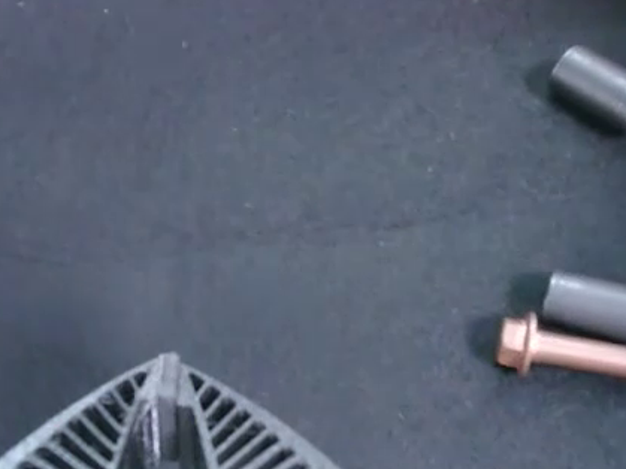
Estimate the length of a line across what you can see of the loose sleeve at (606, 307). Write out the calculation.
Actual size ≈ 1.8 cm
Opposite edges: (599, 337), (613, 282)
Size in the image = √((613 − 599)² + (337 − 282)²) = 57 px
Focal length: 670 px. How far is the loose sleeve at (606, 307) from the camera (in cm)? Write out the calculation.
Depth = focal length × actual size ÷ size in the image = 670 × 1.8 ÷ 57 = 21.2 cm
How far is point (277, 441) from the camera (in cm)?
10.8
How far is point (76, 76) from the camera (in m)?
0.341
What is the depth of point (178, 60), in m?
0.323
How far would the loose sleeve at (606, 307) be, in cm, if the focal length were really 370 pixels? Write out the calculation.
Depth = focal length × actual size ÷ size in the image = 370 × 1.8 ÷ 57 = 11.7 cm
